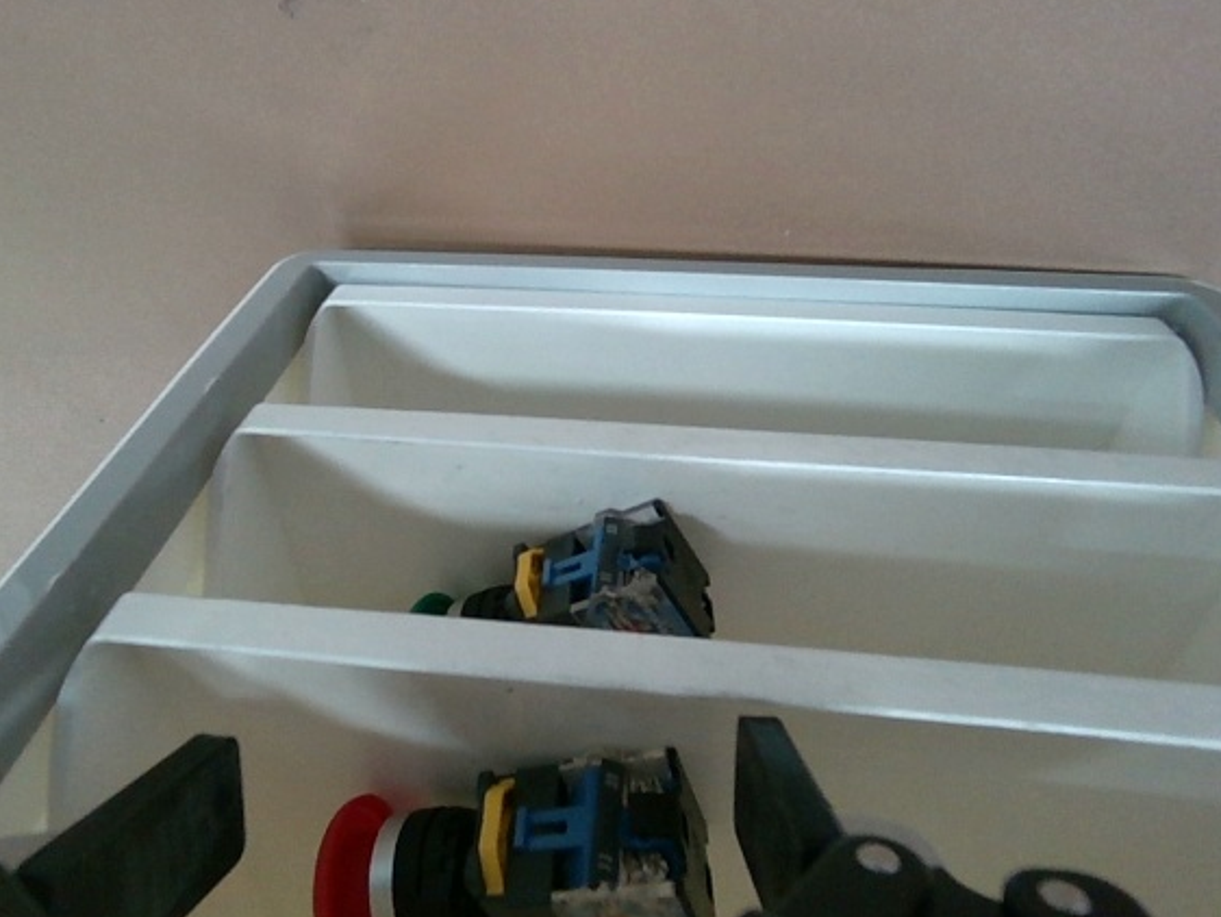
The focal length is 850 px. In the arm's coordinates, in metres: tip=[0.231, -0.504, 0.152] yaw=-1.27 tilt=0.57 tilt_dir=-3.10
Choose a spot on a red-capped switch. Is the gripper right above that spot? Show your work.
Red-capped switch: at (513, 863)
Where the gripper would land: (495, 735)
Gap right in the image ≈ 0.006 m
Gap up in the image ≈ -0.010 m
Image right, in the arm's axes = (cos(yaw), sin(yaw)) = (cos(-1.27), sin(-1.27)) = (0.296, -0.955)
Image up, in the arm's axes = (-sin(yaw), cos(yaw)) = (0.955, 0.296)
Move = gap right * image right + gap up * image up = 0.006 * (0.296, -0.955) + (-0.010) * (0.955, 0.296) = (-0.008, -0.009) m
Target = tip + move = (0.231, -0.504) + (-0.008, -0.009) = (0.223, -0.513) m
Distance to move = sqrt((-0.008)^2 + (-0.009)^2) = 0.012 m
Lined up (within 0.02 m)? 0.012 < 0.02, so yes
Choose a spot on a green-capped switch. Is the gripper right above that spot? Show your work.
Green-capped switch: at (602, 576)
Where the gripper would land: (495, 735)
Gap right in the image ≈ 0.017 m
Gap up in the image ≈ 0.000 m
Image right, in the arm's axes = (cos(yaw), sin(yaw)) = (cos(-1.27), sin(-1.27)) = (0.296, -0.955)
Image up, in the arm's axes = (-sin(yaw), cos(yaw)) = (0.955, 0.296)
Move = gap right * image right + gap up * image up = 0.017 * (0.296, -0.955) + 0.000 * (0.955, 0.296) = (0.005, -0.016) m
Target = tip + move = (0.231, -0.504) + (0.005, -0.016) = (0.236, -0.520) m
Distance to move = sqrt(0.005^2 + (-0.016)^2) = 0.017 m
Lined up (within 0.02 m)? 0.017 < 0.02, so yes
